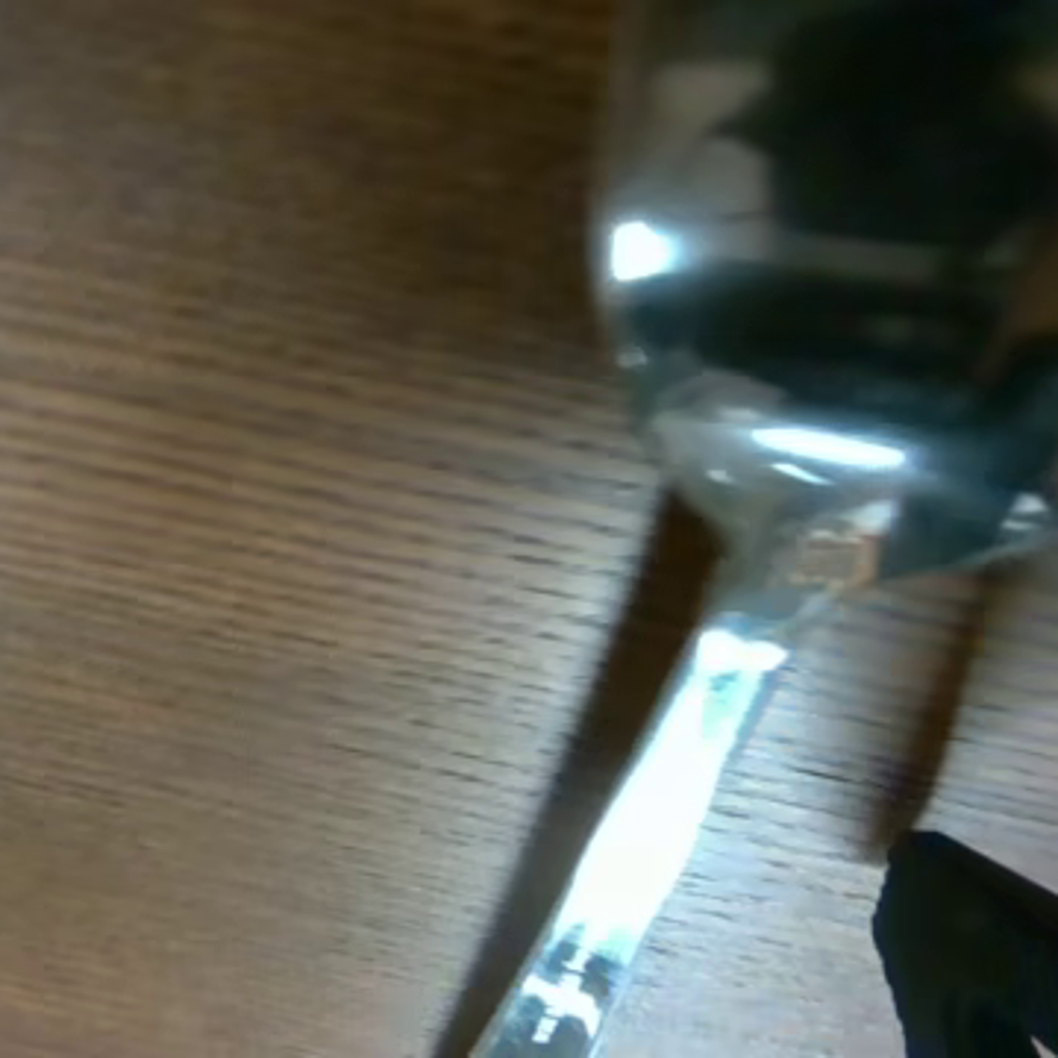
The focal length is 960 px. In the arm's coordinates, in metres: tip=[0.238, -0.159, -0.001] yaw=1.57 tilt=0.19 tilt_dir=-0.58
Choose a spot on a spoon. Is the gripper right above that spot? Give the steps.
Spoon: pixel (953, 318)
Going straight down, the gripper lands at: (420, 795)
Offset right in the picture: about 0.036 m
Offset up in the picture: about 0.058 m
Picture right, in the arm's axes = (cos(yaw), sin(yaw)) = (cos(1.57), sin(1.57)) = (0.001, 1.000)
Picture up, in the arm's axes = (-sin(yaw), cos(yaw)) = (-1.000, 0.001)
Move = offset right * picture right + offset up * picture up = 0.036 * (0.001, 1.000) + 0.058 * (-1.000, 0.001) = (-0.058, 0.036) m
Goal = tip + move = (0.238, -0.159) + (-0.058, 0.036) = (0.180, -0.123) m
Length of the move = sqrt((-0.058)^2 + 0.036^2) = 0.068 m
Lined up (within 0.02 m)? 0.068 >= 0.02, so no
